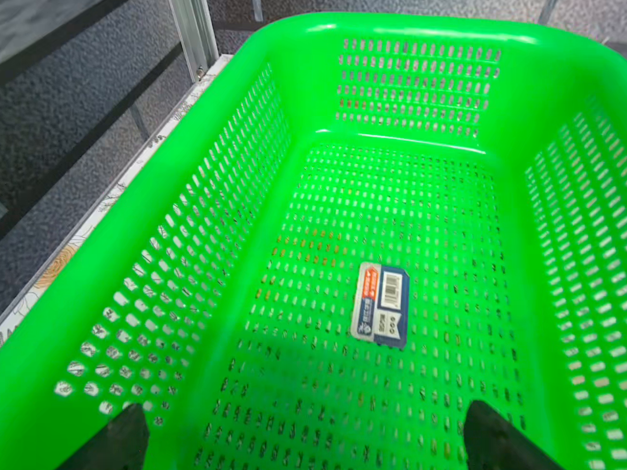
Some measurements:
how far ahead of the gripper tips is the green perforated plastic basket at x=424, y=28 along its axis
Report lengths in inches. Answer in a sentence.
The forward offset of the green perforated plastic basket at x=424, y=28 from the gripper's fingertips along the tool axis is 9.4 inches.
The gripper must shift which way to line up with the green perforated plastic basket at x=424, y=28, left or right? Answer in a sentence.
In this image, the green perforated plastic basket at x=424, y=28 sits on the gripper's right.
